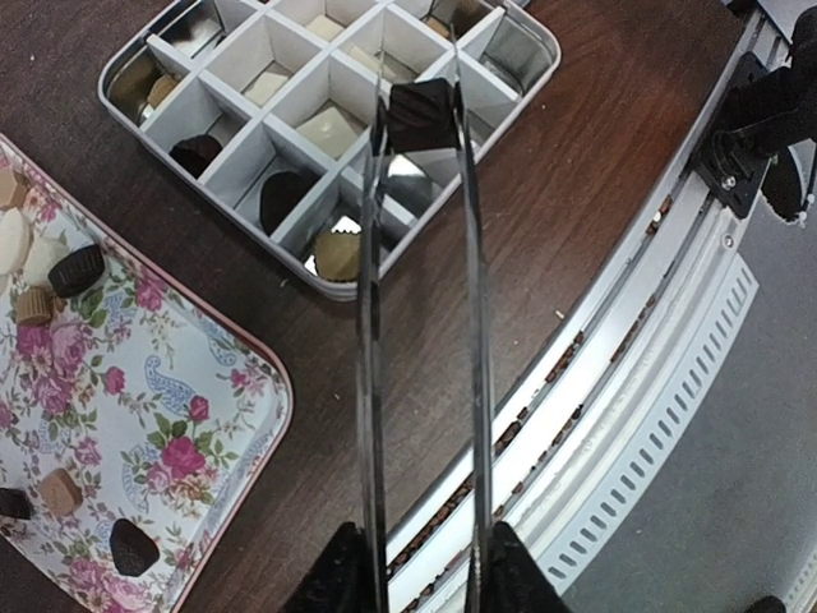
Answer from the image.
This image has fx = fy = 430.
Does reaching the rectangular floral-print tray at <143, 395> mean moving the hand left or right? I'm going with left.
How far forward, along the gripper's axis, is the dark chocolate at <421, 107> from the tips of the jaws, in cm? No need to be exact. Still 6 cm.
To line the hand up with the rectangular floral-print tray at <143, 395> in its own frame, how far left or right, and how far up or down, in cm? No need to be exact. The gripper should go 15 cm to the left and 3 cm down.
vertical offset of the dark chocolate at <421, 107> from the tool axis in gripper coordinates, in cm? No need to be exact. The TCP, moving up or down in the tool frame to center on the dark chocolate at <421, 107>, needs to go 9 cm up.
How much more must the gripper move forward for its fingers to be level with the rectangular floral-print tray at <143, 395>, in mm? That'd be 100 mm.
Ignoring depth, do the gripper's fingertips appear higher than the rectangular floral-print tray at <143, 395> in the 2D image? No.
